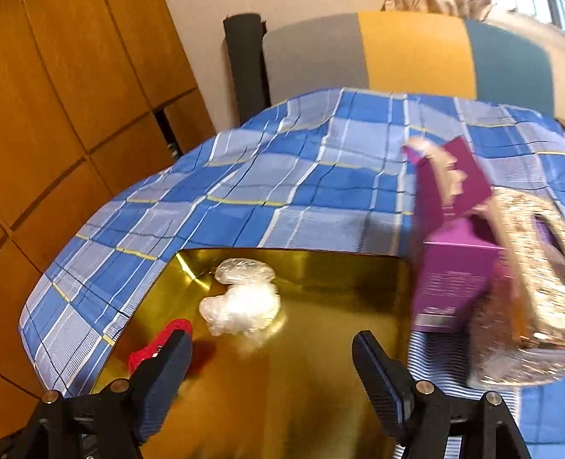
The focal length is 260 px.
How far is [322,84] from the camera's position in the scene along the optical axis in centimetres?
83.0

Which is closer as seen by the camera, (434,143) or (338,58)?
(434,143)

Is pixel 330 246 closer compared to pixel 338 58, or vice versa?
pixel 330 246

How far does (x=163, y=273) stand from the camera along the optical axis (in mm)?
297

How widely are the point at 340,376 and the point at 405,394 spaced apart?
0.16 meters

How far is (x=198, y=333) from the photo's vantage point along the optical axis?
10.75 inches

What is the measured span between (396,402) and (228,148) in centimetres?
72.0

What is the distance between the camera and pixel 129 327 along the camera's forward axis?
24.2 centimetres

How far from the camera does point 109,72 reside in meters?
0.74

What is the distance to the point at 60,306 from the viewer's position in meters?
0.38

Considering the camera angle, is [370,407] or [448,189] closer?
[448,189]

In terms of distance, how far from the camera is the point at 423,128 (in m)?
0.50

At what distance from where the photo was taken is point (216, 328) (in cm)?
24.1

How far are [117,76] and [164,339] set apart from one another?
1.08 meters

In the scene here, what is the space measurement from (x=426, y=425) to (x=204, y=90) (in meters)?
1.56

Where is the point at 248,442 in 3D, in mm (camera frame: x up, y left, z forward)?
(-182, 27, 169)

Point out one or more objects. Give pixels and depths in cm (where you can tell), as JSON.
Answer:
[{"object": "purple box", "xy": [450, 263], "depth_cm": 15.1}, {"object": "glittery gold bag", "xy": [537, 288]}]

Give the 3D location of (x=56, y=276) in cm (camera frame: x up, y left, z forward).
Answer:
(-9.8, 57.4, 47.3)
